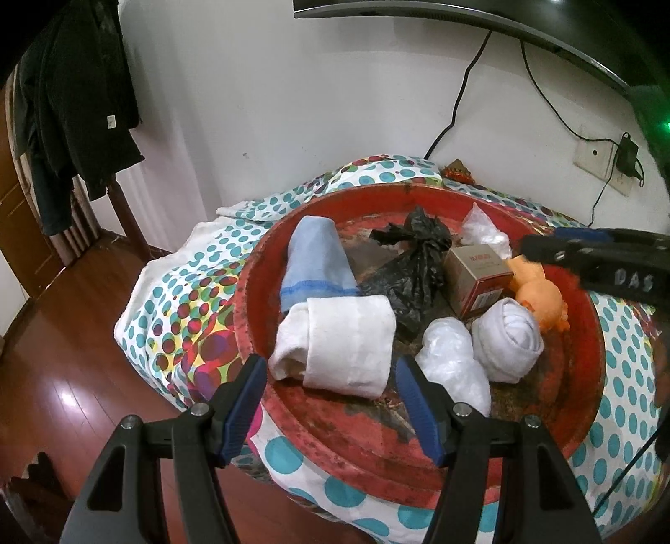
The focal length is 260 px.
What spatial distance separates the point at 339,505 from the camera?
0.107m

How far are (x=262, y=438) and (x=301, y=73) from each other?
57.6cm

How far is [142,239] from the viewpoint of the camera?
748mm

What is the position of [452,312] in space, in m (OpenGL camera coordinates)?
(0.102, -0.020, -0.199)

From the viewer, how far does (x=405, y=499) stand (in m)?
0.079

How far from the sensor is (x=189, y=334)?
32.9 cm

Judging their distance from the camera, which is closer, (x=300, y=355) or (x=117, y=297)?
(x=300, y=355)

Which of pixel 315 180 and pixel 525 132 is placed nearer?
pixel 525 132

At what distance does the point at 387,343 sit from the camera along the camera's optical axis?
13.9 cm

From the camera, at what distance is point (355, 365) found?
134 millimetres

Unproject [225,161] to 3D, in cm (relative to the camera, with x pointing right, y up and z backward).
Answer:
(-29.5, 35.4, -61.3)

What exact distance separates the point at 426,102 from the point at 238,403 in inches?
19.36

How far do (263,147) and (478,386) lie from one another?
62.7 centimetres

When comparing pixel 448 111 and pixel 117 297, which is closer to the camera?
pixel 448 111

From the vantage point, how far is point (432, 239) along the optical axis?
8.30 inches

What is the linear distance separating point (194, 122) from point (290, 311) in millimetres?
734

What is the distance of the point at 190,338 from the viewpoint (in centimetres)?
32.6
